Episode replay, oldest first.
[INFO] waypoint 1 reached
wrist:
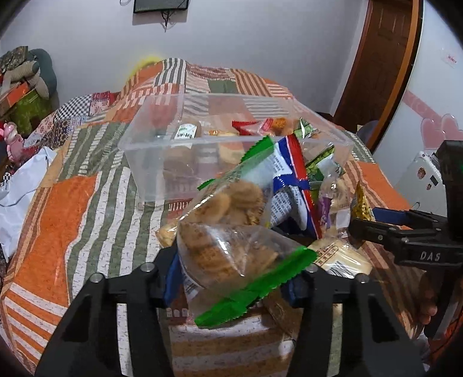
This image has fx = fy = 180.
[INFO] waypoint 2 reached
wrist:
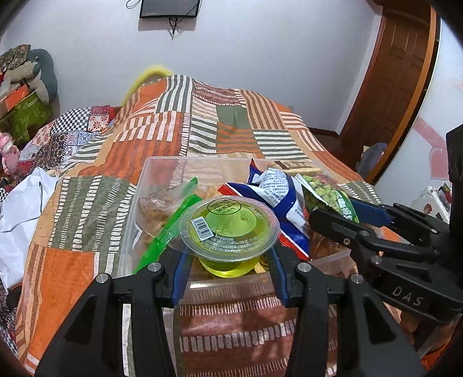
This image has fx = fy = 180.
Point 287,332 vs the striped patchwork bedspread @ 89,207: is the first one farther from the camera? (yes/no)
No.
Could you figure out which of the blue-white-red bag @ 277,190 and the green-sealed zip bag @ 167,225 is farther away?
blue-white-red bag
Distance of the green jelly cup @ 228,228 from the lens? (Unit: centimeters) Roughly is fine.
10
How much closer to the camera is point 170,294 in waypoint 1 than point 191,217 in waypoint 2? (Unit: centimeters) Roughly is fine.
4
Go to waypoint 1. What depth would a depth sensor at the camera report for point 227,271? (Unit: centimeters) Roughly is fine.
7
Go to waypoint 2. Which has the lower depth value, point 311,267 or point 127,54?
point 311,267
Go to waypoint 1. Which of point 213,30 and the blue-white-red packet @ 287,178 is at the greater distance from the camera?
point 213,30
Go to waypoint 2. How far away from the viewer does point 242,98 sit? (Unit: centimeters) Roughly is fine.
62
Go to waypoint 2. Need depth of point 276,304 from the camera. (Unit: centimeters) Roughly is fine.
17
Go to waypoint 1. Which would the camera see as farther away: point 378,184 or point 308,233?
point 378,184
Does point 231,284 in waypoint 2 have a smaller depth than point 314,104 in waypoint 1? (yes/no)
Yes.
